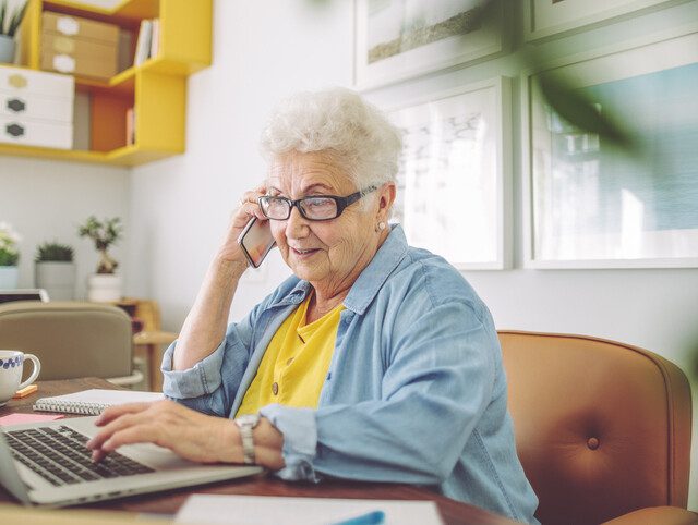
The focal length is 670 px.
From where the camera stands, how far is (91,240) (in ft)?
12.4

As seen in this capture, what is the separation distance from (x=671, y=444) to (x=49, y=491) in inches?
34.4

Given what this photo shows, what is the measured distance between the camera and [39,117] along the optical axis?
129 inches

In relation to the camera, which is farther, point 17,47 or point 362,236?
point 17,47

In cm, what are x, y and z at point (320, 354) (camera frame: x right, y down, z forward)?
(-5, 16, 117)

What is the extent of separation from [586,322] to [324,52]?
146 cm

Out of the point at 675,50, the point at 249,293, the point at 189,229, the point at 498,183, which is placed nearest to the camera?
the point at 675,50

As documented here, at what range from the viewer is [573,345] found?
1172 millimetres

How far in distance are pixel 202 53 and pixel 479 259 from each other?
76.6 inches

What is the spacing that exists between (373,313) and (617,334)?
2.26ft

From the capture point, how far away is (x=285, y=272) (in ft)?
8.53

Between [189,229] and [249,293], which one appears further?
[189,229]

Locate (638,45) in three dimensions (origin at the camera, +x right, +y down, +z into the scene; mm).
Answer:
(560, -420, 1295)

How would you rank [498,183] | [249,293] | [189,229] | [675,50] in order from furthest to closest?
1. [189,229]
2. [249,293]
3. [498,183]
4. [675,50]

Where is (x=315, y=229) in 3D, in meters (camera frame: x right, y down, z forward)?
(-0.06, -0.06, 1.23)

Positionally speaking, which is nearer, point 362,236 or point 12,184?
point 362,236

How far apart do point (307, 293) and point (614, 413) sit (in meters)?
0.61

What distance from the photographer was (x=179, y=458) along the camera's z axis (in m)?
0.81

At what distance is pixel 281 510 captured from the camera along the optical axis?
643 mm

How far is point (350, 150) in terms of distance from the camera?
1.20 meters

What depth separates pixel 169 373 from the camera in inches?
48.8

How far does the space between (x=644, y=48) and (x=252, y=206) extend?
841 mm

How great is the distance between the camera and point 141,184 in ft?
12.5
